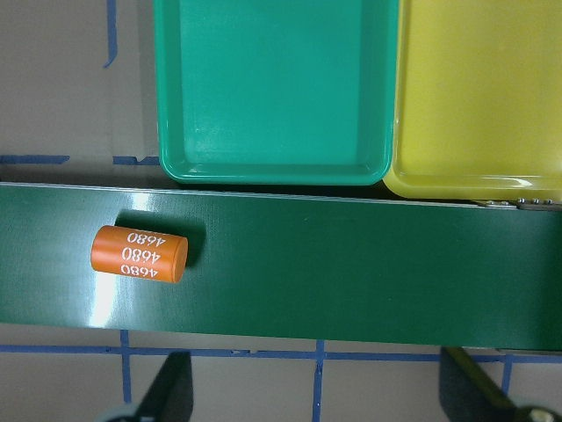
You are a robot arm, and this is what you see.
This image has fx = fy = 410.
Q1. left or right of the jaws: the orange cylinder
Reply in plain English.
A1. For the orange cylinder, it's left.

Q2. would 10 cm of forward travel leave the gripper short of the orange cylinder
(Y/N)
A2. Y

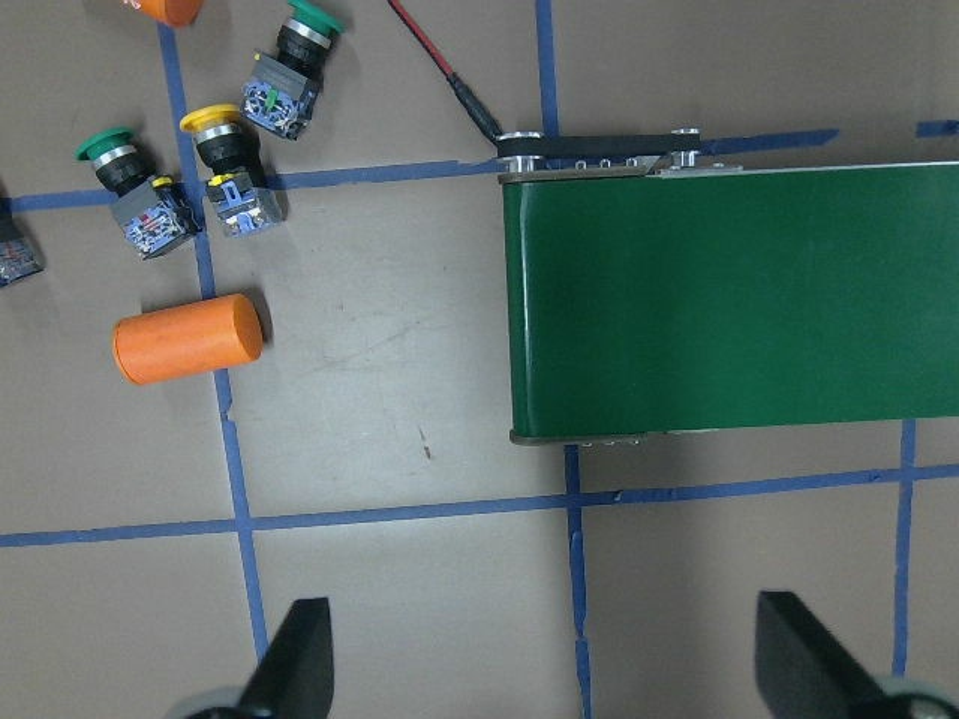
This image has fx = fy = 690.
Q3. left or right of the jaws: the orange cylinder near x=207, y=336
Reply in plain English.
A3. For the orange cylinder near x=207, y=336, it's left.

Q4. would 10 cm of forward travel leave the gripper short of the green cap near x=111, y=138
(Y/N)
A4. Y

